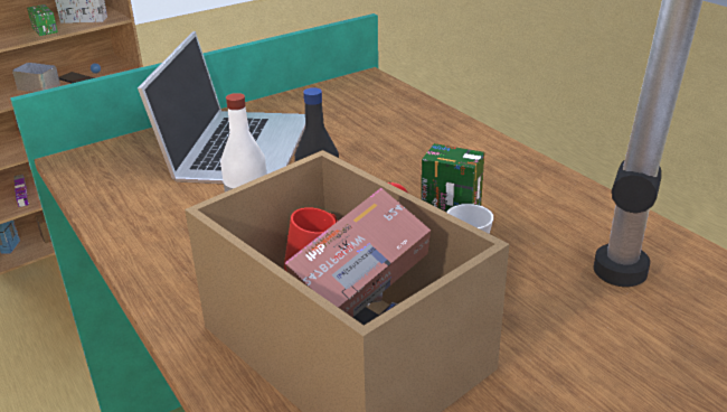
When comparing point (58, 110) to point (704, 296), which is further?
point (58, 110)

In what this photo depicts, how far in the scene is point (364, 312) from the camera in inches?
43.75

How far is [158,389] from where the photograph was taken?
221.1cm

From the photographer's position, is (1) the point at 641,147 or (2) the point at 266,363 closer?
(2) the point at 266,363

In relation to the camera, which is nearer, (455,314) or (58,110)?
(455,314)

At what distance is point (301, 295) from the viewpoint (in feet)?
3.029

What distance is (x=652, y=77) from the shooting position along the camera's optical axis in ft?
3.617

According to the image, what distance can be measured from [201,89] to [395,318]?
107.7 centimetres

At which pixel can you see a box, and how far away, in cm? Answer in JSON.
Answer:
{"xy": [452, 176], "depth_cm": 135.0}

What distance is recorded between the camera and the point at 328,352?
0.926 m

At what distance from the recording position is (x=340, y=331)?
0.885m

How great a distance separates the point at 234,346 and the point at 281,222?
0.210 meters

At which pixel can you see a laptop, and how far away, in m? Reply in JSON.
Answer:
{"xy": [203, 120], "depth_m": 1.774}

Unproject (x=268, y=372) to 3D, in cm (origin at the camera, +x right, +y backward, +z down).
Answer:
(-13.5, -108.4, 23.8)

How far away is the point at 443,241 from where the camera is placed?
3.532 ft

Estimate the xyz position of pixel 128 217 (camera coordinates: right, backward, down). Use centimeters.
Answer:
(-46.5, -149.4, 2.3)

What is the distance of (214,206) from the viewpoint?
111.1cm

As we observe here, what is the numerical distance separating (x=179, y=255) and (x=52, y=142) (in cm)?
56.4

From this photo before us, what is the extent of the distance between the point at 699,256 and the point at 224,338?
32.57 inches
